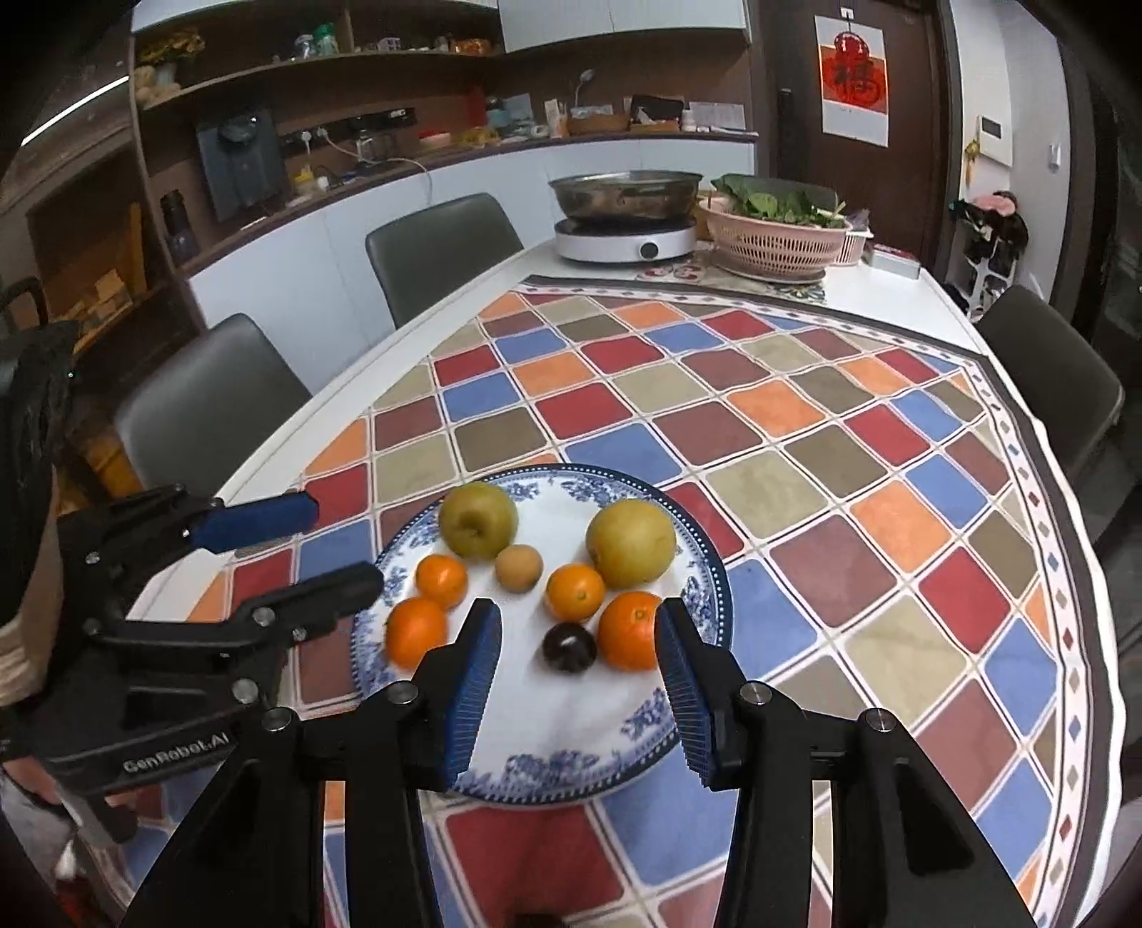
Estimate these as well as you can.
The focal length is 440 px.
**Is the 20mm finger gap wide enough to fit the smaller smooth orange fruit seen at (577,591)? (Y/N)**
N

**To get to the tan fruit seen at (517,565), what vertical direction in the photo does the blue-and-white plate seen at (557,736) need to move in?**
up

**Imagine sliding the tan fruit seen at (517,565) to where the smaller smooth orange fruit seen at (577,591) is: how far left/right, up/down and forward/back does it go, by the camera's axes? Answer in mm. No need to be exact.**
right 33mm, down 8mm, back 28mm

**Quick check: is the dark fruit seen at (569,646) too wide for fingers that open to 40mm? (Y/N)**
N

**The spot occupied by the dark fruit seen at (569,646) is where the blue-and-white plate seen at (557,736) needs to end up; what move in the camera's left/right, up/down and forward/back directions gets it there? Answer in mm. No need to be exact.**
right 6mm, up 43mm, forward 16mm

